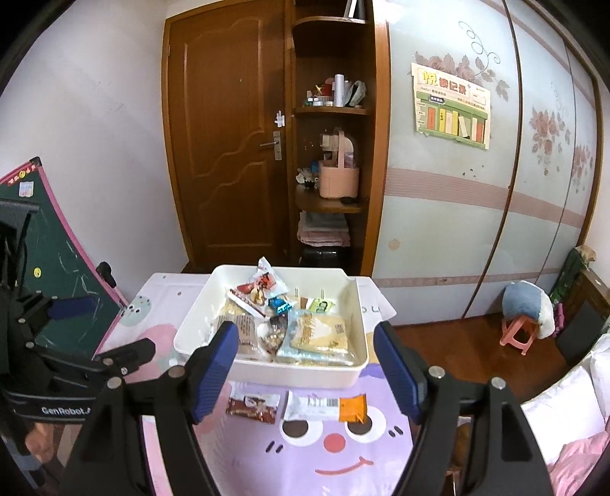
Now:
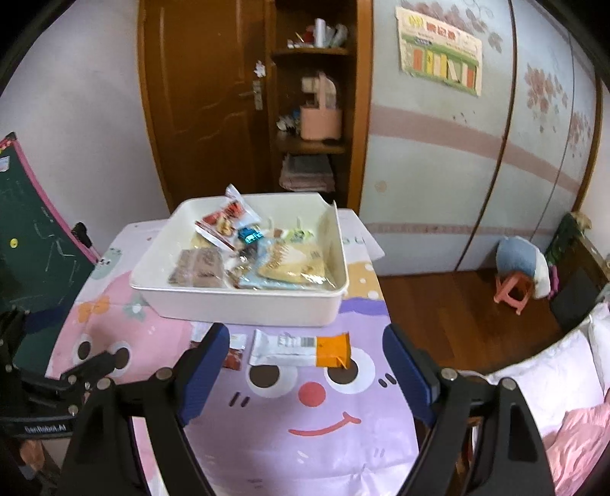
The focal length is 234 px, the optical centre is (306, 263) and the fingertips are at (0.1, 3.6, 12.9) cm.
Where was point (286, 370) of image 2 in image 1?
[313, 424]
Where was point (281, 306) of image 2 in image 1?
[312, 376]
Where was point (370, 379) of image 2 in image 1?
[381, 431]
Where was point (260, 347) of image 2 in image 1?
[292, 406]
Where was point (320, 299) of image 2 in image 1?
[346, 371]
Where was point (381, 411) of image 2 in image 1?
[390, 456]
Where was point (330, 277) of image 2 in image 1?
[352, 349]
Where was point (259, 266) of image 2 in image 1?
[292, 338]
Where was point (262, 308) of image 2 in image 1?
[296, 376]
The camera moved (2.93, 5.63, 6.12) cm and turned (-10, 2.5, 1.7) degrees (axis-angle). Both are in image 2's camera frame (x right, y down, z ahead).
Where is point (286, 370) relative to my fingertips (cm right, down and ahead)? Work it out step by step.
Match in image 1: (313, 424)
Lens distortion: too large to triangulate
Estimated depth ≈ 27.3 cm
Right of the camera ≈ -2.5 cm
Down from the camera ≈ 13.7 cm
From the fingertips = (right, down, depth) − fingertips = (-2.5, 13.7, 27.3) − (0.1, 3.6, 12.9) = (-2.6, 10.1, 14.4) cm
If I closed now, would that point be between the fingertips? no
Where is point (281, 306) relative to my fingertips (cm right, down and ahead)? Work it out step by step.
Match in image 1: (312, 376)
Lens distortion: too large to triangulate
Estimated depth ≈ 27.9 cm
Right of the camera ≈ -3.0 cm
Down from the camera ≈ 5.3 cm
From the fingertips = (right, down, depth) − fingertips = (-3.0, 5.3, 27.9) − (0.1, 3.6, 12.9) = (-3.1, 1.7, 15.0) cm
If I closed now, would that point be between the fingertips? no
